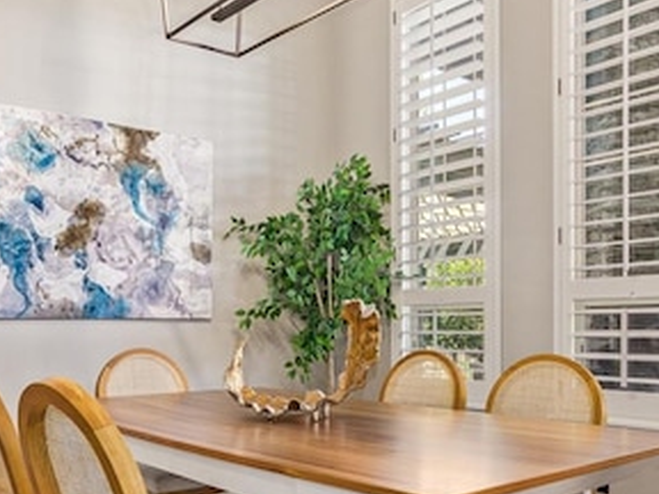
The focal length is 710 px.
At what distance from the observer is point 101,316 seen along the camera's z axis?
3552mm

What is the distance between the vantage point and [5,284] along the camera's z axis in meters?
3.25

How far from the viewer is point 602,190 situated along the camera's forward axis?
3277mm

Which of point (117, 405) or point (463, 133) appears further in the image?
point (463, 133)

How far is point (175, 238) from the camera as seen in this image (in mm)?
3863

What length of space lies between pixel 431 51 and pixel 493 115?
62 cm

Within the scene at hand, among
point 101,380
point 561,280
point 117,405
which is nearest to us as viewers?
point 117,405

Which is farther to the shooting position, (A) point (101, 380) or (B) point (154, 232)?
(B) point (154, 232)

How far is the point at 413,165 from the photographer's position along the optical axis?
417 centimetres

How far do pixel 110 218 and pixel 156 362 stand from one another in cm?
99

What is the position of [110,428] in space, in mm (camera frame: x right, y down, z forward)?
(-373, 311, 1177)

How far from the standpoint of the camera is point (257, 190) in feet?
14.2

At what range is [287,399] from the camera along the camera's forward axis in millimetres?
2052

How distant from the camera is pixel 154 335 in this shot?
12.4 feet

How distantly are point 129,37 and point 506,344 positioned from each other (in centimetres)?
252

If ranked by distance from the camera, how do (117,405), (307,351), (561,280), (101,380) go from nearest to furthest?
(117,405) → (101,380) → (561,280) → (307,351)

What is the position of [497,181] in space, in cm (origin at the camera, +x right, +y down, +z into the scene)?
(84, -32, 367)

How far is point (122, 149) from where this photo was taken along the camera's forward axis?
12.1 ft

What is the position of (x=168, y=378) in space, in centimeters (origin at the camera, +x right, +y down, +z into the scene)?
(-69, 56, 296)

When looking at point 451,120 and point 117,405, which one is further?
point 451,120

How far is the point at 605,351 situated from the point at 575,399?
1020 millimetres

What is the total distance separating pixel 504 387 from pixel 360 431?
2.67 ft

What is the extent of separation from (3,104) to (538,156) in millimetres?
2546
